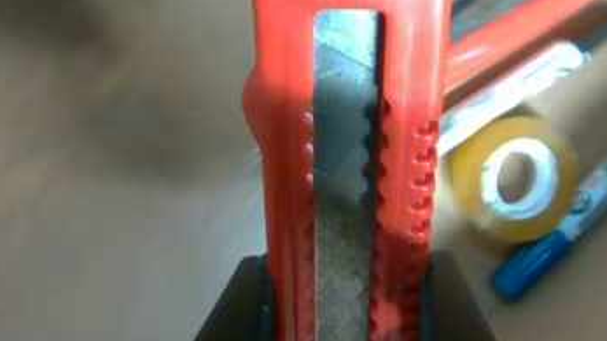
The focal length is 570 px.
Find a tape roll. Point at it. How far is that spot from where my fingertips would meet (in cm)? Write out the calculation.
Where the fingertips would meet: pixel (327, 288), depth ≈ 9.5 cm
Tape roll: pixel (520, 140), depth ≈ 26.3 cm
Ahead = object depth − fingertip depth = 26.3 − 9.5 = 16.8 cm
Right of the fingertips ≈ 8.8 cm
Down from the fingertips ≈ -0.9 cm
Straight-line distance = √(ahead² + right² + down²) = √(16.8² + 8.8² + (-0.9)²) = 19.0 cm
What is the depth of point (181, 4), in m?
0.256
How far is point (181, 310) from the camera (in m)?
0.250
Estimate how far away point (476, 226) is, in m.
0.269
